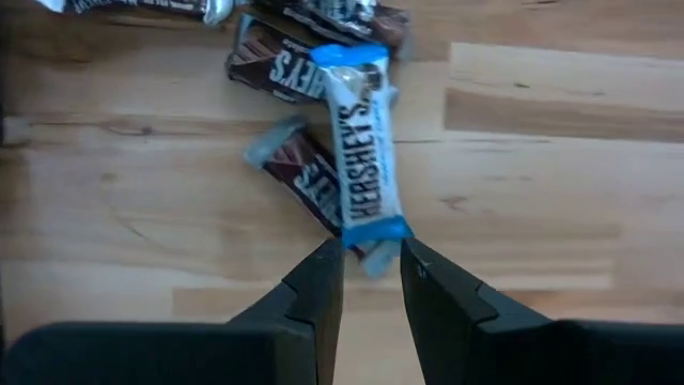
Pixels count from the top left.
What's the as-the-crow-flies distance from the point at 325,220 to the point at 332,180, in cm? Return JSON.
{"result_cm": 2}

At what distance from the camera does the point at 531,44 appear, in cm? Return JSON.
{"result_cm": 17}

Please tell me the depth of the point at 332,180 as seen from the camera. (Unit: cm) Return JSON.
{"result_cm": 17}

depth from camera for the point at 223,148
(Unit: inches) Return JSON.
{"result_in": 7}

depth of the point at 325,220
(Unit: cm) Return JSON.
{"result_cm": 17}

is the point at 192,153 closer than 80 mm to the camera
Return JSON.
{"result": false}

